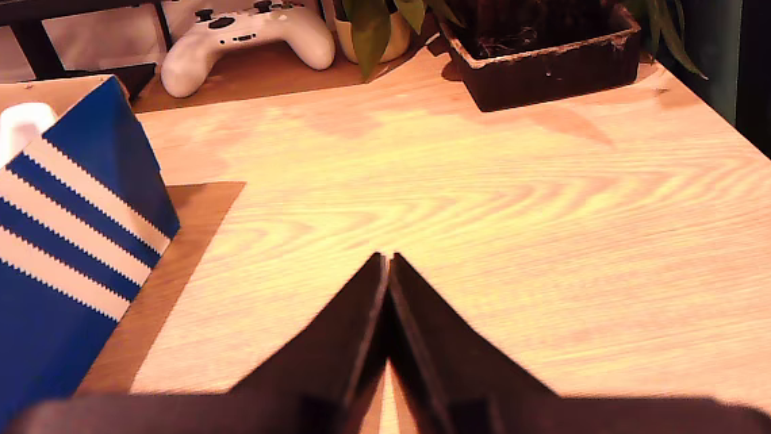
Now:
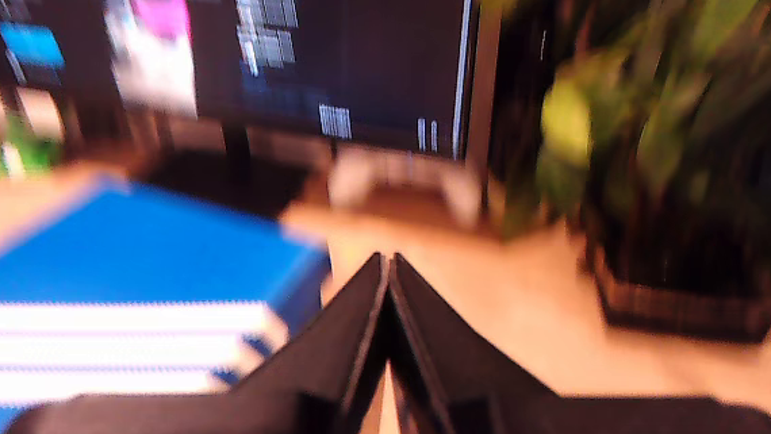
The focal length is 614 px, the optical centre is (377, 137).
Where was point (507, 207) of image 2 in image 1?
[355, 33]
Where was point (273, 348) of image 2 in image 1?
[68, 192]
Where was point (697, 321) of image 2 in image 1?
[565, 71]
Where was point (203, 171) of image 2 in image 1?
hidden
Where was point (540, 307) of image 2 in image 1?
[411, 117]
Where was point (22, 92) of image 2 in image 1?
out of view
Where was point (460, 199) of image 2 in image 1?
[310, 50]
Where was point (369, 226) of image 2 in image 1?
[218, 104]
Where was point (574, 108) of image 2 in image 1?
out of view
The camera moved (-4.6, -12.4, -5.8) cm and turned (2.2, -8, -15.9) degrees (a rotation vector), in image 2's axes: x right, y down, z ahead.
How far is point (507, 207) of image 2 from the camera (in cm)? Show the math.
Match in image 1: (355, 33)
Lens distortion: small
Without the rotation = (355, 33) rotated by (-2.2, 8, 15.9) degrees = (466, 66)
Disparity in y = 66 - 207 = -141 px
Pixels from centre = 66 - 137 = -71 px
Depth = (focal length * move down - pixels from centre * move ahead) / disparity = (614 * (-12.4) - (-71) * (-5.8)) / (-141) = (-7613.6 - 411.8) / (-141) = -8025.4 / (-141) = 56.9 cm
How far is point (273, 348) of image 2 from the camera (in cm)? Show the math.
Match in image 1: (68, 192)
Lens distortion: small
Without the rotation = (68, 192) rotated by (-2.2, 8, 15.9) degrees = (162, 141)
Disparity in y = 141 - 348 = -207 px
Pixels from centre = 141 - 137 = 4 px
Depth = (focal length * move down - pixels from centre * move ahead) / disparity = (614 * (-12.4) - 4 * (-5.8)) / (-207) = (-7613.6 - (-23.2)) / (-207) = -7590.4 / (-207) = 36.7 cm
